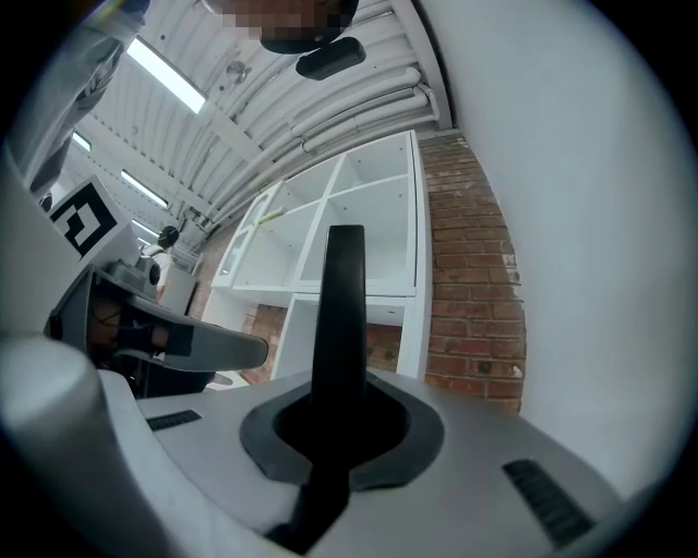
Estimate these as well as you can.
Measured from the camera, the brick wall near <469, 282> is 0.49 m away.
The actual distance between the brick wall near <469, 282> and the white cube shelf near <361, 207> is close to 0.44 m.
The actual distance between the surface at <263, 174> and the surface at <369, 282> is close to 1.84 m.
In this image, the depth of the white cube shelf near <361, 207> is roughly 0.51 m.
The actual distance between the surface at <434, 268> and the surface at <196, 304> is close to 2.75 m.
The distance from the surface at <265, 220> to the surface at <442, 218> is 0.78 m.
